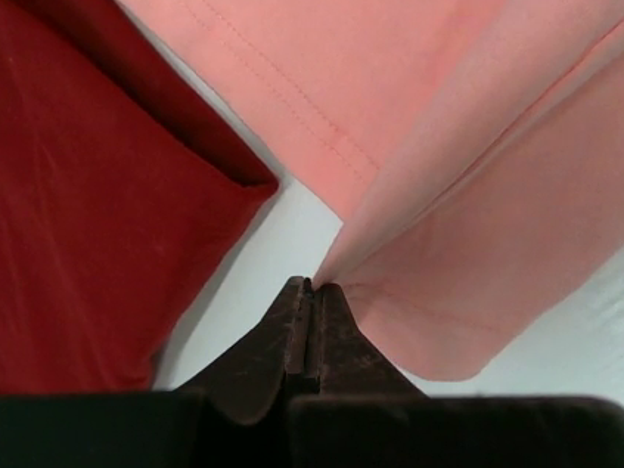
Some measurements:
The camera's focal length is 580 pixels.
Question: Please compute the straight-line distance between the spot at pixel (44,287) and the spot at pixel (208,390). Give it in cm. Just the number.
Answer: 22.7

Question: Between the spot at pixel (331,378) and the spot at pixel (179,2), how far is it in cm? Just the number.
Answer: 16.7

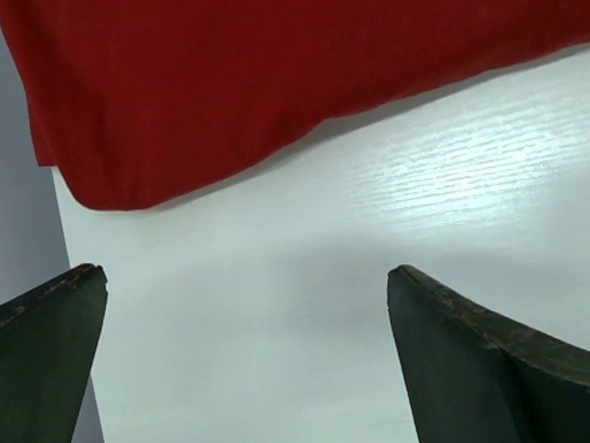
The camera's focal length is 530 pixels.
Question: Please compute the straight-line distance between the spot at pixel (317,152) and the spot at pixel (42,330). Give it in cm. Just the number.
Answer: 15.5

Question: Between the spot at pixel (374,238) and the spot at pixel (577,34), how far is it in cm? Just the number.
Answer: 10.5

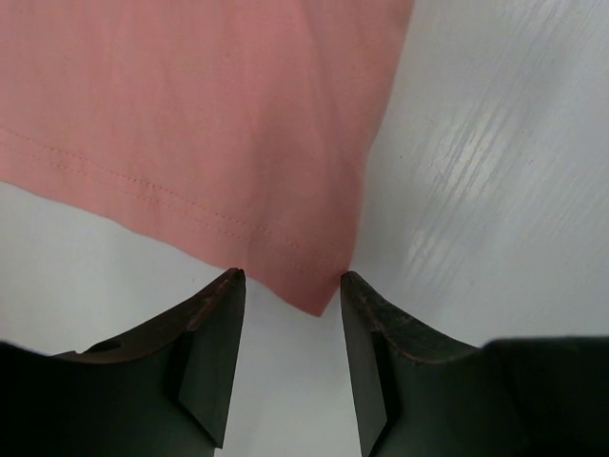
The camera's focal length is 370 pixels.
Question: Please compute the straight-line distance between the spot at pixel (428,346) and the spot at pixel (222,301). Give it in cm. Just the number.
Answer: 6.3

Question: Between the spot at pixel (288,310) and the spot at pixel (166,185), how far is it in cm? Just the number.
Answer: 7.7

